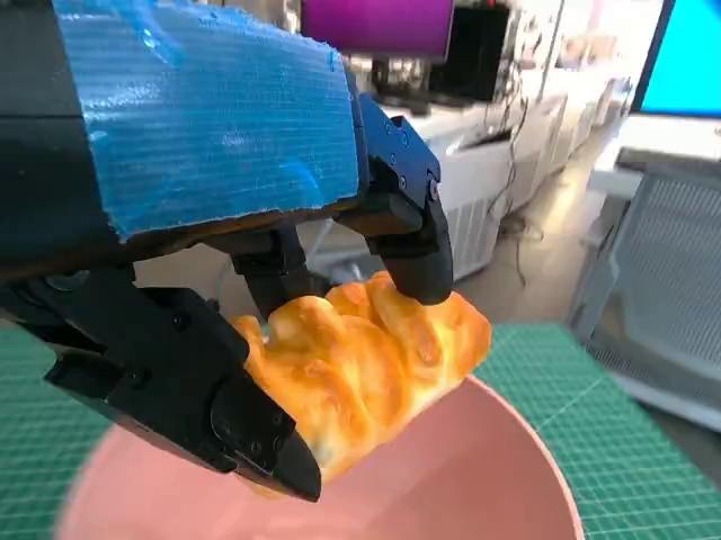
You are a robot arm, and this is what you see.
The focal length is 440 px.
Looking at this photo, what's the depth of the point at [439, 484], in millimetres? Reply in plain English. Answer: From where the picture was taken, the point at [439, 484] is about 240 mm away.
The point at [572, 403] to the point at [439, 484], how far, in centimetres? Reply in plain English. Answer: As the crow flies, the point at [572, 403] to the point at [439, 484] is 18.3 cm.
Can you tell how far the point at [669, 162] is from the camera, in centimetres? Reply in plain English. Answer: The point at [669, 162] lies at roughly 83.4 cm from the camera.
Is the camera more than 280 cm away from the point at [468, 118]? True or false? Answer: false
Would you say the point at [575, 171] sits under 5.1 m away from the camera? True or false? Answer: true
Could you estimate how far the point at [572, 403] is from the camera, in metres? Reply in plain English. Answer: The point at [572, 403] appears at a camera distance of 0.365 m.
